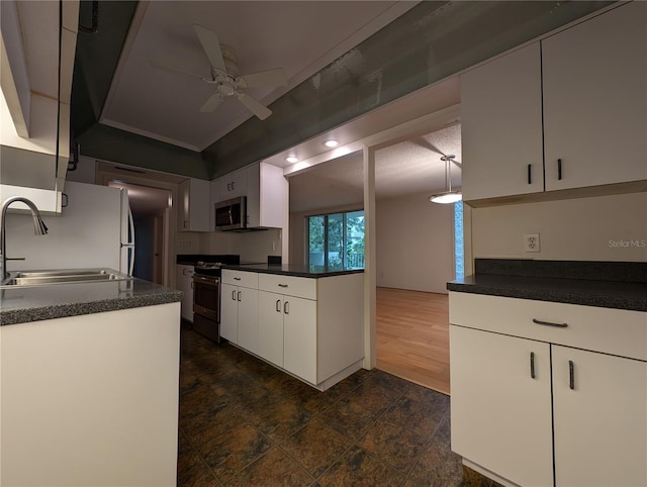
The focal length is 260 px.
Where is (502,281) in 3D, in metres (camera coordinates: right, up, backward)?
(0.88, -0.19, -1.28)

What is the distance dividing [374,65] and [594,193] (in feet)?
4.79

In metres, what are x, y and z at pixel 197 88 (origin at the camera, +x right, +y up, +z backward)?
(-1.09, 1.34, -2.24)

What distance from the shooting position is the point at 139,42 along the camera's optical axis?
1.74 m

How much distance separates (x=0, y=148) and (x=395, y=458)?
2.31 m

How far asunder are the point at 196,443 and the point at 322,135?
2.30 m

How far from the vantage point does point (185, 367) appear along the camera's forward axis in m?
2.30

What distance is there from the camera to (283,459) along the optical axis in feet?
4.22

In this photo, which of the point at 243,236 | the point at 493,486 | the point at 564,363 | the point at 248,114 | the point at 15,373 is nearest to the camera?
the point at 15,373

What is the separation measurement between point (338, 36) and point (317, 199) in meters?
4.82

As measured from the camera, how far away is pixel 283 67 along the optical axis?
194cm

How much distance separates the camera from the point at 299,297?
1971mm

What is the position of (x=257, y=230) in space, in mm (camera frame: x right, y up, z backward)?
(-919, 175, -3613)

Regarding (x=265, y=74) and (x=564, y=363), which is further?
(x=265, y=74)

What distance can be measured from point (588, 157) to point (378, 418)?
1735 mm

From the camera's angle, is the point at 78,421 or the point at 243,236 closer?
the point at 78,421

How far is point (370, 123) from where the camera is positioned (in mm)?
2051

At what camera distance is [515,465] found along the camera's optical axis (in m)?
1.07

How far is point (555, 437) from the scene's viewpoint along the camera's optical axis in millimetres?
979

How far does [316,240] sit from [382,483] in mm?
7092

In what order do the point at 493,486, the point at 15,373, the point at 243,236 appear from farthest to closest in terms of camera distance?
the point at 243,236, the point at 493,486, the point at 15,373

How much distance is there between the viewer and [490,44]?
4.56 feet

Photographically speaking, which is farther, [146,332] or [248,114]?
[248,114]
